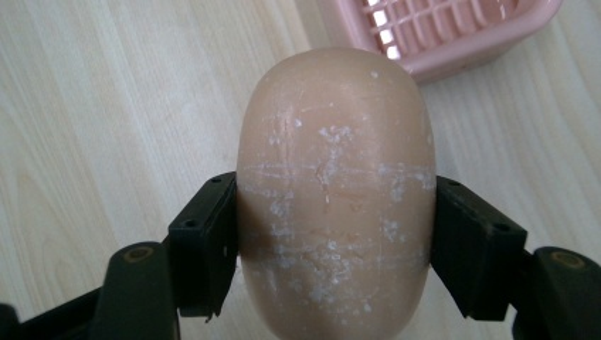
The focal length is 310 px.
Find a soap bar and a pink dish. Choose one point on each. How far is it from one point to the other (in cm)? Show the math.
Soap bar: at (336, 172), depth ≈ 6.9 cm
Pink dish: at (442, 36), depth ≈ 12.0 cm
Gap in the image plane ≈ 7.2 cm
Depth gap = 12.0 - 6.9 = 5.1 cm
Total distance = √(gap in the image plane² + depth gap²) = √(7.2² + 5.1²) = 8.8 cm
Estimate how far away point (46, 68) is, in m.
0.160
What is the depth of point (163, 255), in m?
0.064
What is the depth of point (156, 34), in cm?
15.6
